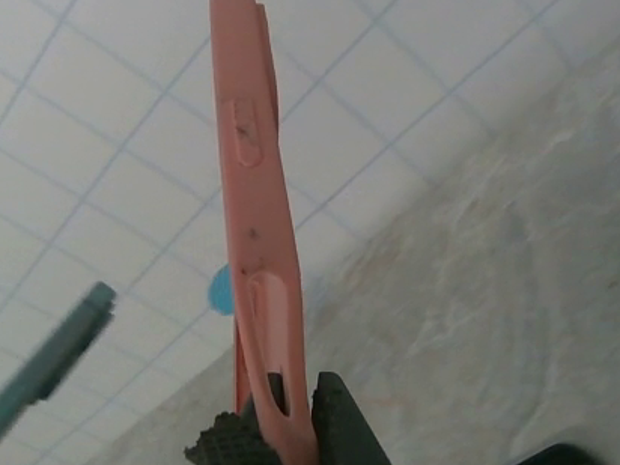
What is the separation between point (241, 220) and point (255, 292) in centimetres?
1.2

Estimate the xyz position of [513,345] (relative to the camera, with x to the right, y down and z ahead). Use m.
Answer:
(0.107, 0.059, 0.317)

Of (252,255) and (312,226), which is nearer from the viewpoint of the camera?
(252,255)

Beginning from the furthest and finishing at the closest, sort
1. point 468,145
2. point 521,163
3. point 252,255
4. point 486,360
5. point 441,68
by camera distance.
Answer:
point 468,145 → point 441,68 → point 521,163 → point 486,360 → point 252,255

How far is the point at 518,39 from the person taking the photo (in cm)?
39.9

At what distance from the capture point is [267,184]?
0.097 meters

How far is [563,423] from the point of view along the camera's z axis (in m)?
0.275

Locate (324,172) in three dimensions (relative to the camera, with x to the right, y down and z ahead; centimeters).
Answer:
(1.1, -4.8, 46.3)

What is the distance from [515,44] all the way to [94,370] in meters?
0.504

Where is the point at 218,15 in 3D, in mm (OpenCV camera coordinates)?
(-20, -47, 124)

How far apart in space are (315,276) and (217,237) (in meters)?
0.092

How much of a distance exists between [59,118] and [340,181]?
21.9cm

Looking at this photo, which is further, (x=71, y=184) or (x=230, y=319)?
(x=230, y=319)

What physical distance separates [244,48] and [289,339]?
0.205ft

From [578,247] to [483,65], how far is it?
15.7 centimetres

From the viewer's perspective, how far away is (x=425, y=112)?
43.2 centimetres

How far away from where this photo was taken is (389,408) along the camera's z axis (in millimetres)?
364

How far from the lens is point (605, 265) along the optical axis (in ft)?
0.978

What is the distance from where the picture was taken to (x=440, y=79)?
41.6 cm

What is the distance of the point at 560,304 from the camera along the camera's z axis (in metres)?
0.307

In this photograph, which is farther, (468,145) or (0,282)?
(0,282)

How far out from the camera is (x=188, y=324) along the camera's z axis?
22.50 inches

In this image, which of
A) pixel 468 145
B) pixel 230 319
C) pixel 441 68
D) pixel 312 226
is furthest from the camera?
pixel 230 319
